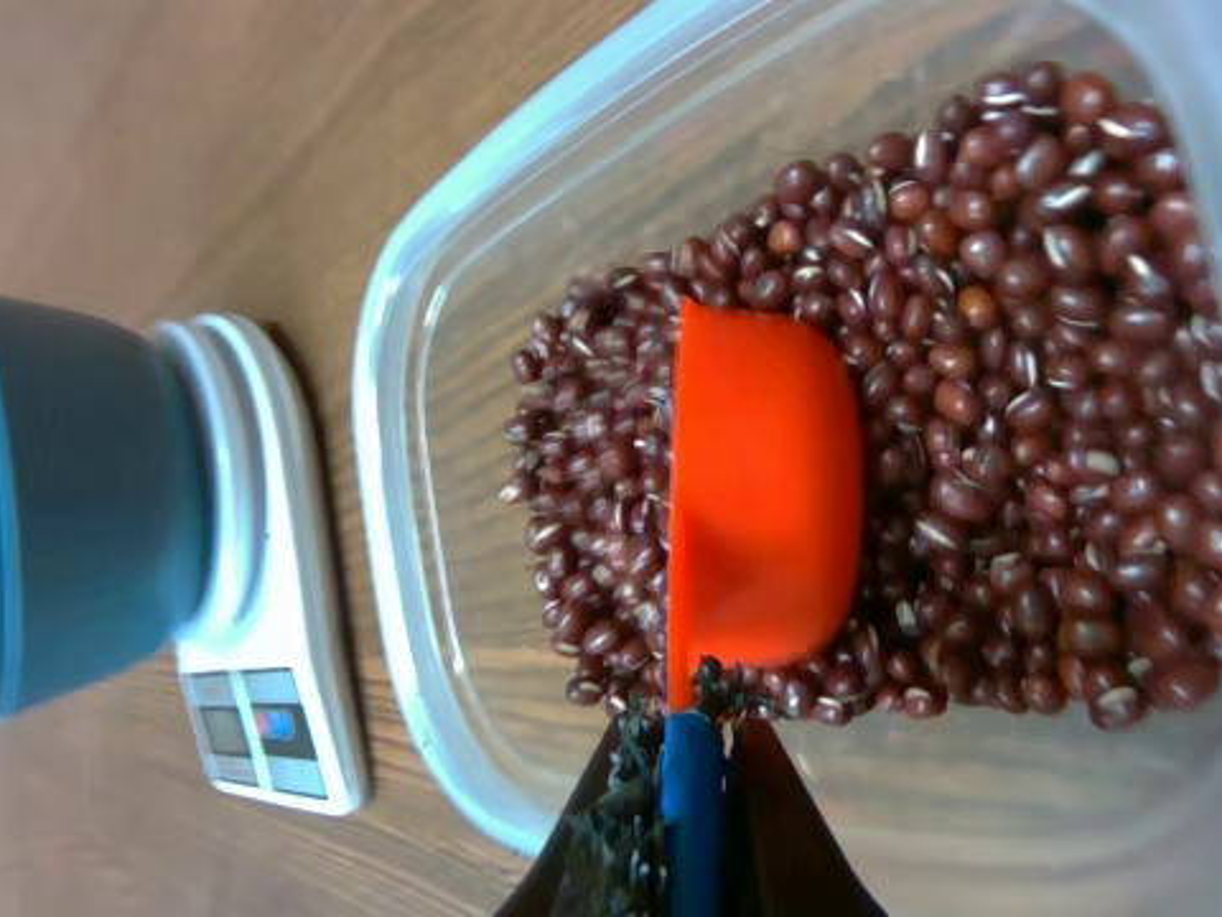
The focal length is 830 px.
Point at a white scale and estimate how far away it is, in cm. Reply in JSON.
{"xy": [258, 645], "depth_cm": 34.5}
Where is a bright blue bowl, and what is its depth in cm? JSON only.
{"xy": [67, 431], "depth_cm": 28.0}
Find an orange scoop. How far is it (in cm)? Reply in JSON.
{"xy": [767, 424], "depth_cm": 12.7}
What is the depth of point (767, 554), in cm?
12.4
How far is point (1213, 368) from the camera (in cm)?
10.1
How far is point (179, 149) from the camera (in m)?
0.45
